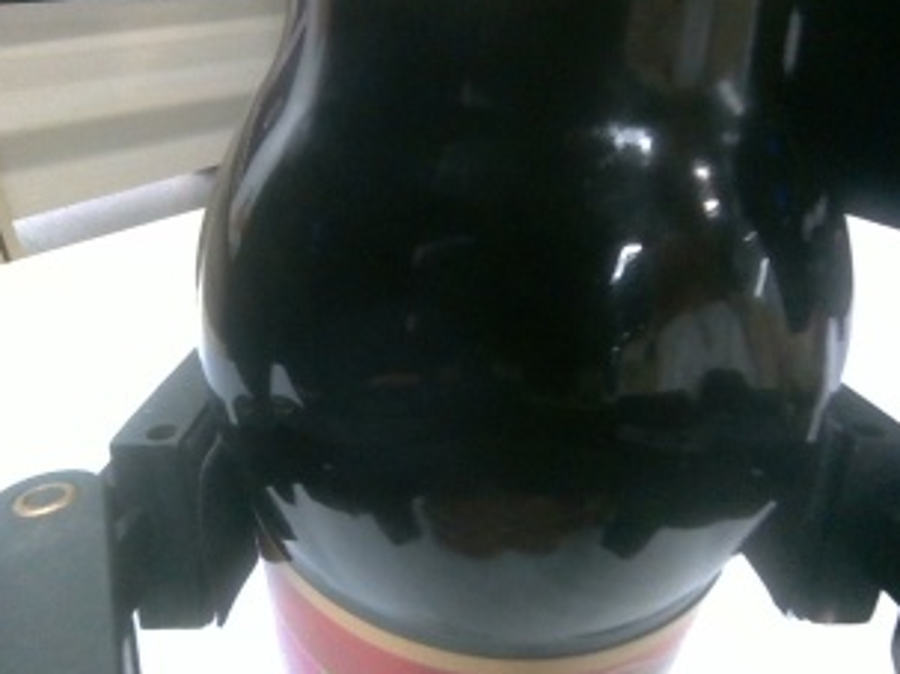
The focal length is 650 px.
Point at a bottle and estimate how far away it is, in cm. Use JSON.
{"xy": [527, 268], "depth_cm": 5.3}
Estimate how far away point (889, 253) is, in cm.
42.8
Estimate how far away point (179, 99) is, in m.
1.496
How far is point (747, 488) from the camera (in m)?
0.063
